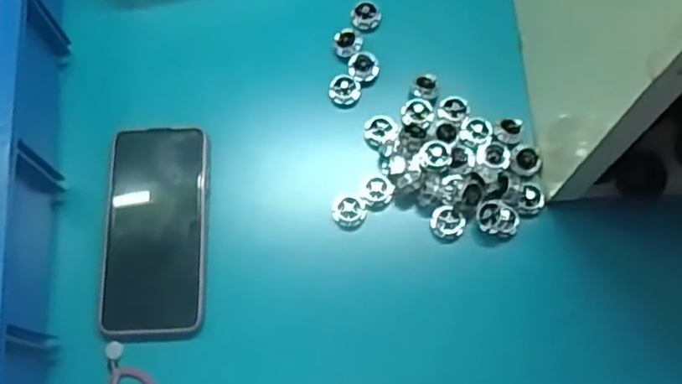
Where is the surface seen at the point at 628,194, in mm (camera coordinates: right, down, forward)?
(234, 2, 536)

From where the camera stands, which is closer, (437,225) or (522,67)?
(437,225)

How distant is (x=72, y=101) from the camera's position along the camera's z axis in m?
0.589

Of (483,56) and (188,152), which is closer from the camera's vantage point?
(188,152)

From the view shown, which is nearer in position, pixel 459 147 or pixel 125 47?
pixel 459 147

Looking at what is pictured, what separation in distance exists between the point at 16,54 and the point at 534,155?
405mm

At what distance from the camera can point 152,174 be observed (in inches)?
21.62

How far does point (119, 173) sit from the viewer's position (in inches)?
21.70

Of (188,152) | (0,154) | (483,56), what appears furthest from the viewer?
(483,56)

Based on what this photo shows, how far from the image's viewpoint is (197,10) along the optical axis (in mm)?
656

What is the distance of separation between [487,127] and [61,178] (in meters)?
0.354

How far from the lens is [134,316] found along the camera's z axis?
506 millimetres

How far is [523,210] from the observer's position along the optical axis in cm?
53.2

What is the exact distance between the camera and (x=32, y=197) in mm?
538

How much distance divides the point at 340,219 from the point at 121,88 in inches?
9.78

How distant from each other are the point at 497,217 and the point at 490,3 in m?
0.225

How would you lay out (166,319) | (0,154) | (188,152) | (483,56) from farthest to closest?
1. (483,56)
2. (188,152)
3. (166,319)
4. (0,154)

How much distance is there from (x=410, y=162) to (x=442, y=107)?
0.203 feet

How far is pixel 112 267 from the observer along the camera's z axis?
0.519 m

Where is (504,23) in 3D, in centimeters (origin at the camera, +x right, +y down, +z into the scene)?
(15.3, -15.8, 61.5)

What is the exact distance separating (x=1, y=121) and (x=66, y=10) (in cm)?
22.1

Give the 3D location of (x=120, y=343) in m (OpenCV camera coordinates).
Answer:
(-0.170, 0.116, 0.506)

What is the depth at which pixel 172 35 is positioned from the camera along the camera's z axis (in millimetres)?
646
